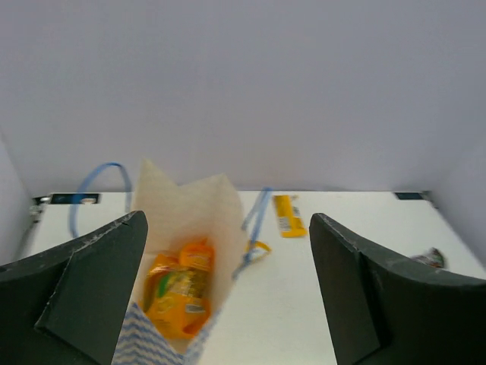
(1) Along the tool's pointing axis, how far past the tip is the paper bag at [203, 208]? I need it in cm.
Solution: 19.2 centimetres
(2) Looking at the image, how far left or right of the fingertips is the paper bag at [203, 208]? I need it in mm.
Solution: Left by 51 millimetres
